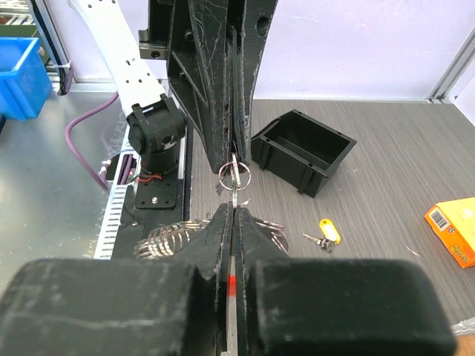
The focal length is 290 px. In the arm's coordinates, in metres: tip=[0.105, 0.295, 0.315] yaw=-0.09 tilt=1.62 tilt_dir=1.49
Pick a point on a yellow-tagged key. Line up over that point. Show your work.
Yellow-tagged key: pixel (327, 226)
Spot straight below the gripper: (219, 350)
Gap right in the picture ≈ 0.176 m
Gap up in the picture ≈ 0.190 m
Picture right, in the arm's axes = (cos(yaw), sin(yaw)) = (cos(-0.09), sin(-0.09)) = (0.996, -0.090)
Picture up, in the arm's axes = (-sin(yaw), cos(yaw)) = (0.090, 0.996)
Move = gap right × picture right + gap up × picture up = 0.176 × (0.996, -0.090) + 0.190 × (0.090, 0.996) = (0.192, 0.173) m
New position = tip + move = (0.105, 0.295) + (0.192, 0.173) = (0.297, 0.468) m
Length of the move = √(0.192² + 0.173²) = 0.258 m
Already lined up (within 0.02 m)? 0.258 ≥ 0.02, so no
